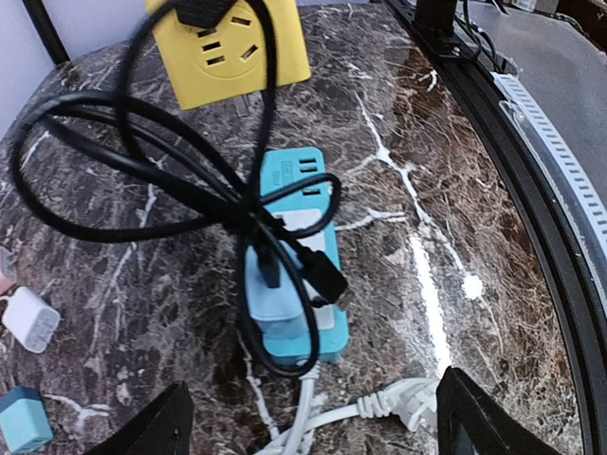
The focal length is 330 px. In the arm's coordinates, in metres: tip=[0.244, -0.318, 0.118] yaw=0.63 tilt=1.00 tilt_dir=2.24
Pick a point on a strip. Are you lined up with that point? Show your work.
Strip: pixel (332, 337)
Where the gripper would land if lowered straight down: (313, 408)
Offset right in the image ≈ 0.012 m
Offset up in the image ≈ 0.039 m
Image right, in the arm's axes = (cos(yaw), sin(yaw)) = (cos(0.63), sin(0.63)) = (0.808, 0.589)
Image up, in the arm's axes = (-sin(yaw), cos(yaw)) = (-0.589, 0.808)
Move = offset right × image right + offset up × image up = 0.012 × (0.808, 0.589) + 0.039 × (-0.589, 0.808) = (-0.013, 0.039) m
Target = tip + move = (0.244, -0.318) + (-0.013, 0.039) = (0.231, -0.279) m
Distance to move = √((-0.013)² + 0.039²) = 0.041 m
Lined up (within 0.02 m)? 0.041 ≥ 0.02, so no
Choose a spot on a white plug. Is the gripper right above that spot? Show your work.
White plug: pixel (413, 403)
Where the gripper would land if lowered straight down: (313, 408)
Offset right in the image ≈ 0.055 m
Offset up in the image ≈ -0.002 m
Image right, in the arm's axes = (cos(yaw), sin(yaw)) = (cos(0.63), sin(0.63)) = (0.808, 0.589)
Image up, in the arm's axes = (-sin(yaw), cos(yaw)) = (-0.589, 0.808)
Move = offset right × image right + offset up × image up = 0.055 × (0.808, 0.589) + (-0.002) × (-0.589, 0.808) = (0.046, 0.031) m
Target = tip + move = (0.244, -0.318) + (0.046, 0.031) = (0.290, -0.287) m
Distance to move = √(0.046² + 0.031²) = 0.055 m
Lined up (within 0.02 m)? 0.055 ≥ 0.02, so no
